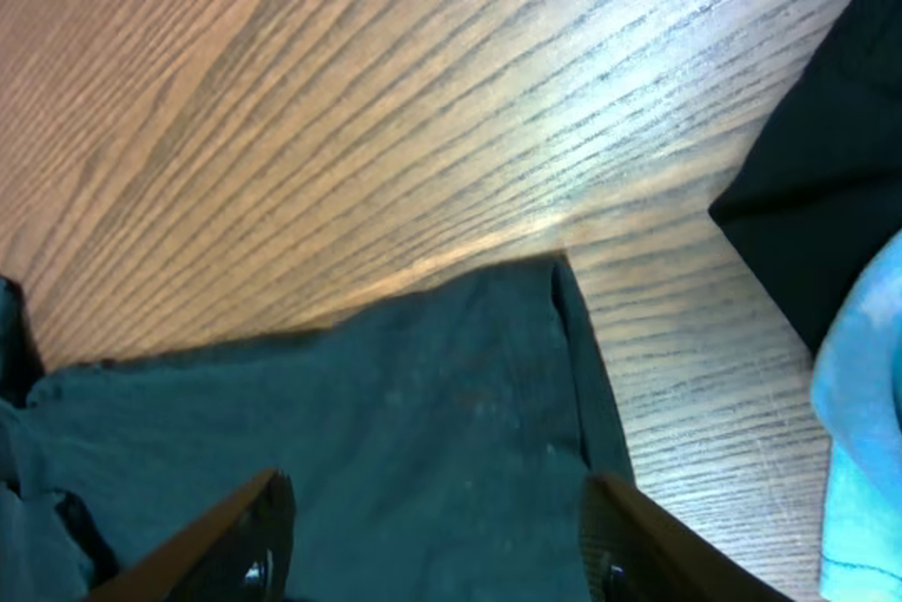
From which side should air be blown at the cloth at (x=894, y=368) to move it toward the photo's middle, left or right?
right

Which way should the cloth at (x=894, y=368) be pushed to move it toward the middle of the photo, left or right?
left

